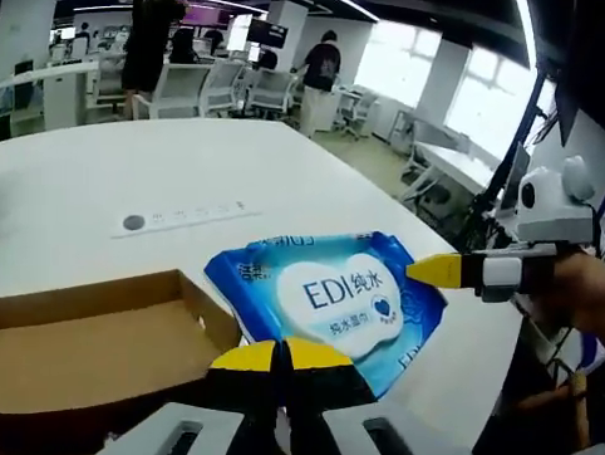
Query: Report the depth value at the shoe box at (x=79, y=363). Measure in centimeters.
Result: ~15.0 centimeters.
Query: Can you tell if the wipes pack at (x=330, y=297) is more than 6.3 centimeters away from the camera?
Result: Yes.
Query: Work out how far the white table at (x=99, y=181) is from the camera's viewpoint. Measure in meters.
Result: ~0.436 meters.
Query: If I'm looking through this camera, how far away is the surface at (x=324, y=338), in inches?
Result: ~5.2 inches.
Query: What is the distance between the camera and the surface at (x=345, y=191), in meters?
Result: ~0.709 meters.
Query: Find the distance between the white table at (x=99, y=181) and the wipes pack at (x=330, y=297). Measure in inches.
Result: ~21.4 inches.
